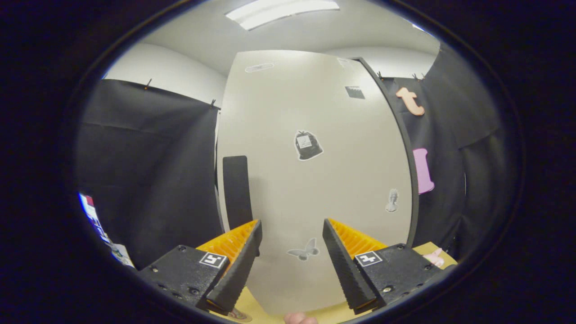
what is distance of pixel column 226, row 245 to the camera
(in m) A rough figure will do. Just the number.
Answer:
0.09
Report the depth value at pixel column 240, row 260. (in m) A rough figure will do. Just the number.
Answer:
0.08
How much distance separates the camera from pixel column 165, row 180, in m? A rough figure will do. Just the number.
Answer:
0.76
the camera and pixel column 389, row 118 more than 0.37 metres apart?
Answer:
no
